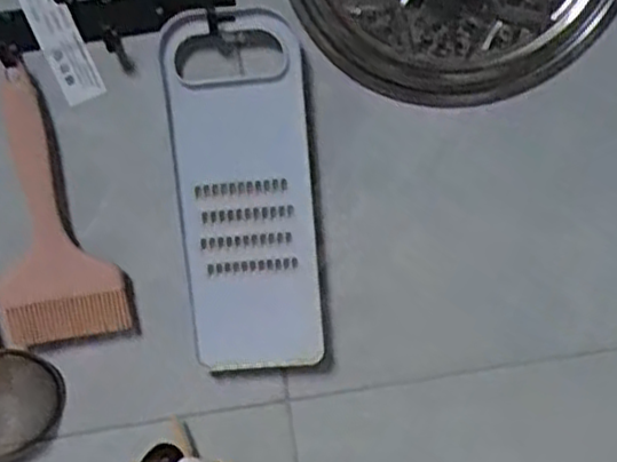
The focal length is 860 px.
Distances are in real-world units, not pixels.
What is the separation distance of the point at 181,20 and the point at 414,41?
6.42 inches

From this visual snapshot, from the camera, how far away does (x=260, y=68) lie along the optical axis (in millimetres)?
602

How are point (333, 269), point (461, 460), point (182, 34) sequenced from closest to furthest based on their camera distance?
1. point (182, 34)
2. point (333, 269)
3. point (461, 460)

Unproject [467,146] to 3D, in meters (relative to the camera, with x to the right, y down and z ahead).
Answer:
(0.116, -0.062, 0.638)

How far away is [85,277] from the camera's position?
0.65 m

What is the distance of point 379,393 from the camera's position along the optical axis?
70.5 cm

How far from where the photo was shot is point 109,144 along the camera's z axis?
0.61 m

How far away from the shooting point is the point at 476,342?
710 millimetres

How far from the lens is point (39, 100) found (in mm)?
592

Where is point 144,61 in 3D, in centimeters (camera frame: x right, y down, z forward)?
(-11.2, -11.6, 58.5)

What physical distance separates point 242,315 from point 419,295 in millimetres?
142

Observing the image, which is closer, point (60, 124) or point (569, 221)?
point (60, 124)

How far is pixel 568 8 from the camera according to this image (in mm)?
622

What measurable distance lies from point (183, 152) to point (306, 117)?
0.09m

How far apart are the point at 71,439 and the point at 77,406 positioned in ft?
0.11

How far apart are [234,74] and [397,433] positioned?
32.9 centimetres

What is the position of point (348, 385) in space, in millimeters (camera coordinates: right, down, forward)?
(32, 124, 694)

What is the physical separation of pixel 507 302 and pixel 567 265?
0.181 feet

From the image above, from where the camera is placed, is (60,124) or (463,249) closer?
(60,124)

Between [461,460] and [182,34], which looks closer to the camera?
[182,34]

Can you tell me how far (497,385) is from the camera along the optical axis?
0.73 metres

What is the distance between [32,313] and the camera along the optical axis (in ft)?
2.04

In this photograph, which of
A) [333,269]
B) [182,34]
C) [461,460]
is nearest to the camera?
[182,34]
